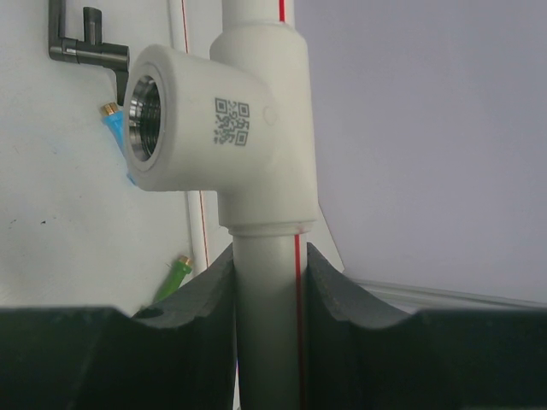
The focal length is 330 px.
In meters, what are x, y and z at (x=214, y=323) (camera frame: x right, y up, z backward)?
(-0.013, -0.024, -0.071)

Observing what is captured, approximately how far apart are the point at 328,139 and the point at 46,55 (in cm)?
45.5

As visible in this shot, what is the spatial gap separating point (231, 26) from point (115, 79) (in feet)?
1.368

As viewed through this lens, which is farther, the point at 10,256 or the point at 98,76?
the point at 98,76

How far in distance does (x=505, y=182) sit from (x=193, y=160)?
1.805 feet

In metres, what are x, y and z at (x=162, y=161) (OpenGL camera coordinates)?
(-0.028, 0.012, -0.082)

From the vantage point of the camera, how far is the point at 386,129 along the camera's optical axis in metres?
0.565

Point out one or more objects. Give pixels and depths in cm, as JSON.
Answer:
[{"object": "empty socket", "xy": [144, 106], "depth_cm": 9.5}]

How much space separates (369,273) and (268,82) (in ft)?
2.359

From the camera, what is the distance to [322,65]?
57.6 cm

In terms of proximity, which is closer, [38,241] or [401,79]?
[38,241]

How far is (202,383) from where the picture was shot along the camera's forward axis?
0.065 m

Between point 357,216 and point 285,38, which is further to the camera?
point 357,216

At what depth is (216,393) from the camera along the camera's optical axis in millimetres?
76

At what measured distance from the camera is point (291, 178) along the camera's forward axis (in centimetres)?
10.5

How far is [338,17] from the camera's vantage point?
1.703 feet

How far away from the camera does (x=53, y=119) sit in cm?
39.6

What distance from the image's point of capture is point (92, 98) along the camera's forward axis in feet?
1.405
